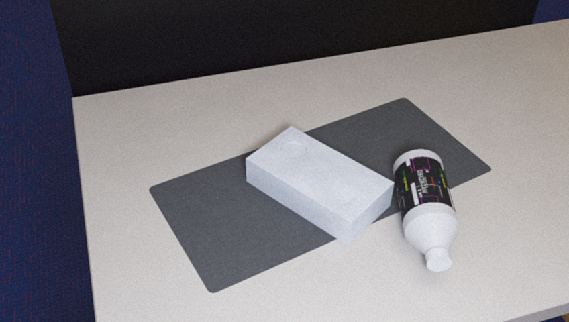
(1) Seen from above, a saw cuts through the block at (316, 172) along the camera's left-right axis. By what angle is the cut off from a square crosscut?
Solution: 50°.
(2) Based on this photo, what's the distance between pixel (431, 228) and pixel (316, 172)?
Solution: 17.7 cm.
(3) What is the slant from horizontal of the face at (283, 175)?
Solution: 1°.
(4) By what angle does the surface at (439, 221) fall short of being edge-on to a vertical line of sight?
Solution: 57°.
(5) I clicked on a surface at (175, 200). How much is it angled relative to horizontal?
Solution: 0°.
